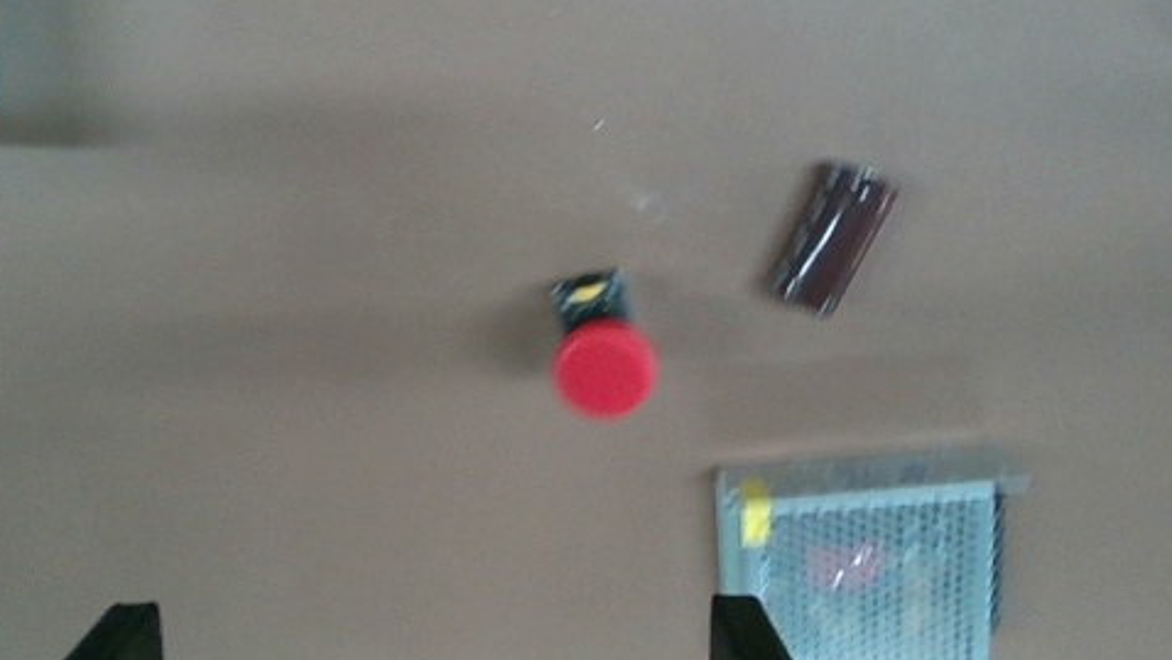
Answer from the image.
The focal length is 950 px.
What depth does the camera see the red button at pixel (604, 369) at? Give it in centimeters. 36.2 centimeters
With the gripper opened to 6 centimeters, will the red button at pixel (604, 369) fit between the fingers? Yes
